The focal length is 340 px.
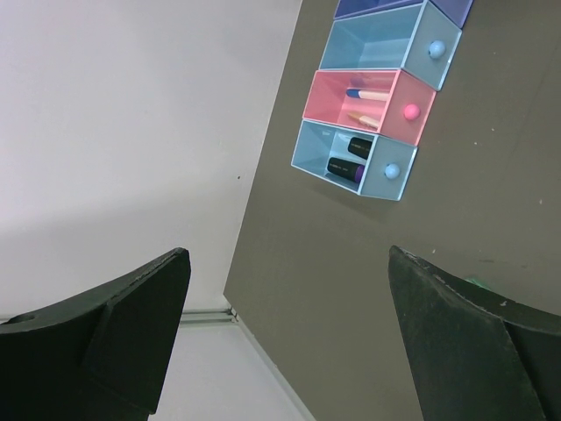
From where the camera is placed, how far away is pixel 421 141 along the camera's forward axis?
43.6 cm

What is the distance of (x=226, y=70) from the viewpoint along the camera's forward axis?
69.0 cm

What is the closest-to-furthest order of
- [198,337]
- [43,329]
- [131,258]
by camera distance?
[43,329]
[131,258]
[198,337]

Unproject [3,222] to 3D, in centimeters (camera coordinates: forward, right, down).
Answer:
(58.0, -48.3, 1.9)

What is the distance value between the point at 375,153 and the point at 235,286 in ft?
1.702

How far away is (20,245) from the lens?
603 millimetres

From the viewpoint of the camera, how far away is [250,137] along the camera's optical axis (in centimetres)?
76.2

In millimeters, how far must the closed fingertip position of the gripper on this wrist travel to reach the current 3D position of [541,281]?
289

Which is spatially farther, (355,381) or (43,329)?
(355,381)

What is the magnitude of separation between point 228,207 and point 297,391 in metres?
0.408

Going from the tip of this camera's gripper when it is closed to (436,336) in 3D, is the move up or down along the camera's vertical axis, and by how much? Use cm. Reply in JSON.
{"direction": "down", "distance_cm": 1.7}

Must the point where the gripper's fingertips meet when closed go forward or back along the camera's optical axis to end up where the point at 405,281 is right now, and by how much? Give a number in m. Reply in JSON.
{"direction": "back", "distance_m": 0.023}

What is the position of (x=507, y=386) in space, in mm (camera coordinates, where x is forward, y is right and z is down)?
(67, 44, 35)

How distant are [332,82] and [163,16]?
0.335 metres

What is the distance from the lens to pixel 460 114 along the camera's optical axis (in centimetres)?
39.6

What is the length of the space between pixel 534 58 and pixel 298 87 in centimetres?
42.2

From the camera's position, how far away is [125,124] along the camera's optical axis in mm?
629

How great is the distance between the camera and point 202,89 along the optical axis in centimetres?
67.8

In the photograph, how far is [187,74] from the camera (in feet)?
2.153

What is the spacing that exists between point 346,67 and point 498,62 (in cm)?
22.4

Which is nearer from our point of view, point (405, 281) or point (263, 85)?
point (405, 281)

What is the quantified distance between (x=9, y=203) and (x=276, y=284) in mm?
487

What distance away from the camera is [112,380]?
87mm

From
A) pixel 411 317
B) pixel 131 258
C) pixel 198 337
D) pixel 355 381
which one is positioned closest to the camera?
pixel 411 317

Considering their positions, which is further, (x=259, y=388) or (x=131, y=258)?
(x=131, y=258)

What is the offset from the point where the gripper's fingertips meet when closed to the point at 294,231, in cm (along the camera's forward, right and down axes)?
(48.6, 1.7, 1.8)

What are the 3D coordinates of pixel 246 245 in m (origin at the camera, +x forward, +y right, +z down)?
(0.781, -0.087, 0.077)
